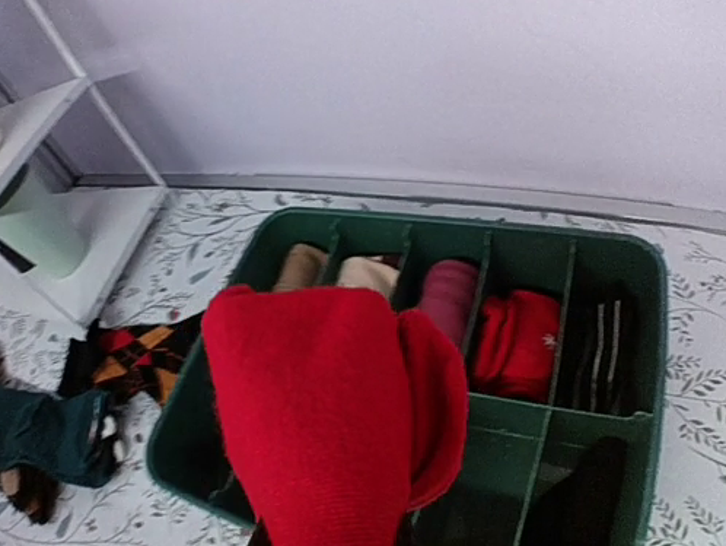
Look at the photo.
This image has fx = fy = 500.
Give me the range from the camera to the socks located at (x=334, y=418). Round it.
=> Roughly 0.08 m.
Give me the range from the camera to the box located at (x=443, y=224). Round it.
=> Roughly 0.35 m.
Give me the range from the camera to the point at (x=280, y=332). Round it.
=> Roughly 0.09 m.
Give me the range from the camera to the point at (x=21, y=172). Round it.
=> Roughly 0.43 m.
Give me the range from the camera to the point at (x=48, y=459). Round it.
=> Roughly 0.38 m.
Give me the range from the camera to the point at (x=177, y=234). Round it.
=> Roughly 0.56 m.
